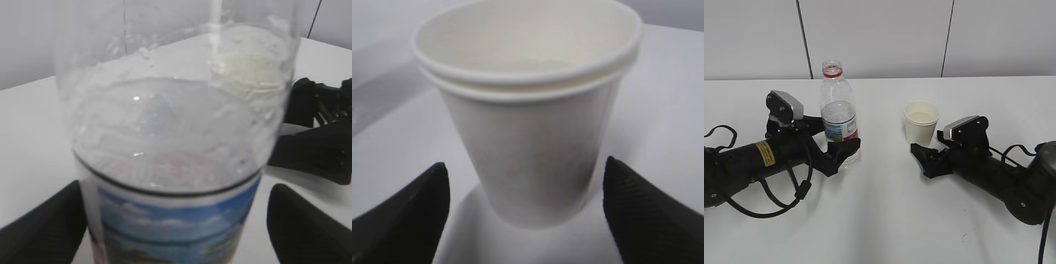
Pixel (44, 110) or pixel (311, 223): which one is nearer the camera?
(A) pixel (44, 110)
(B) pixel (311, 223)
(B)
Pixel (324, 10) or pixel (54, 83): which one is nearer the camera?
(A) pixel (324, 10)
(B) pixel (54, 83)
(B)
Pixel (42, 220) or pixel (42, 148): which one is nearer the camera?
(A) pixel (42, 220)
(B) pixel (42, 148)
(A)
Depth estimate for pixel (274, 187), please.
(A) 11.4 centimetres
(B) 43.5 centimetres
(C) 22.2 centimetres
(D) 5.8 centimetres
(A)
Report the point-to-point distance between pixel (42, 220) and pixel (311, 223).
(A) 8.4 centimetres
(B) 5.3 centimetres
(A)
